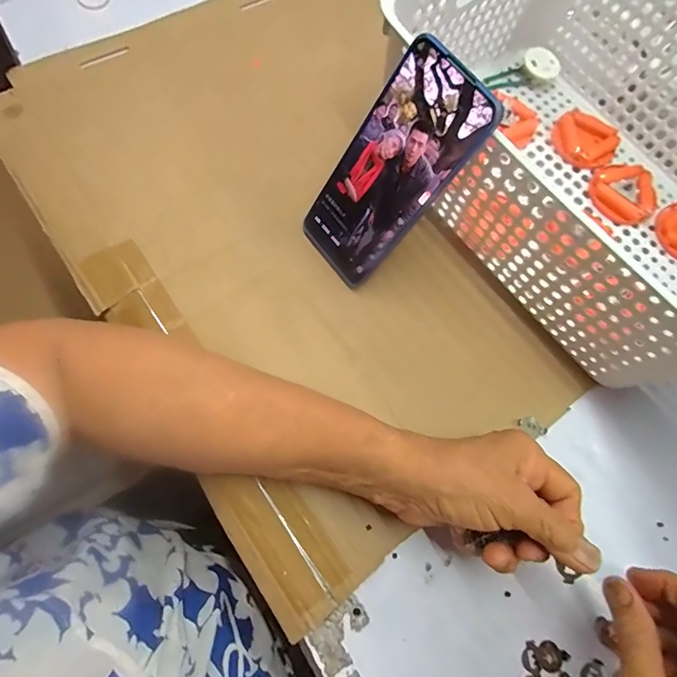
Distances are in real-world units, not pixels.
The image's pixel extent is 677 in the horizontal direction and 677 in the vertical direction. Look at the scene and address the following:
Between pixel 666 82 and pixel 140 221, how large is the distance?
49.3 cm

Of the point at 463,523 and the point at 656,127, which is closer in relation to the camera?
the point at 463,523

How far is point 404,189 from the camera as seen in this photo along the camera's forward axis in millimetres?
302

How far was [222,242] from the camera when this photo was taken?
14.54 inches

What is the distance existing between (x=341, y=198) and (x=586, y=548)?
284 millimetres

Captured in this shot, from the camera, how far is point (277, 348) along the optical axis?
13.56 inches

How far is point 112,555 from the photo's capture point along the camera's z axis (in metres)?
0.268

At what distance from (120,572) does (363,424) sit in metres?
0.173

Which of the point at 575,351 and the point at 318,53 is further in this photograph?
the point at 318,53

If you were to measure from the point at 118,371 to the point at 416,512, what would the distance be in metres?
0.199

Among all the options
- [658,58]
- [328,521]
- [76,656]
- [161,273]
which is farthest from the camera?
[658,58]

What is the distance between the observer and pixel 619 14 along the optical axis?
394 millimetres

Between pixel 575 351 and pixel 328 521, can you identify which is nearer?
pixel 328 521

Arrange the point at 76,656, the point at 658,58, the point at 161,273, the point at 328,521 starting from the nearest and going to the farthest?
the point at 76,656, the point at 328,521, the point at 161,273, the point at 658,58

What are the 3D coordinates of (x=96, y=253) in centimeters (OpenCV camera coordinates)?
(-19.6, -6.9, 34.8)

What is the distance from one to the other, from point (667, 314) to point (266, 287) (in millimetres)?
278

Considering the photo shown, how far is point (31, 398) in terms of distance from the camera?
0.769ft

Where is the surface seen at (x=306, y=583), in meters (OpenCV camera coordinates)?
(-0.022, 0.164, 0.288)

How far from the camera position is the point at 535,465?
0.266 metres

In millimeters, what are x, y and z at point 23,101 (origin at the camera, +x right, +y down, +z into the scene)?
(-284, -213, 387)

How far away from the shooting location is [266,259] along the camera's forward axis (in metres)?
0.369

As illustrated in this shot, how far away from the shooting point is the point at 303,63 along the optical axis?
1.451 feet

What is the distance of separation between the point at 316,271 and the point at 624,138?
0.352 metres
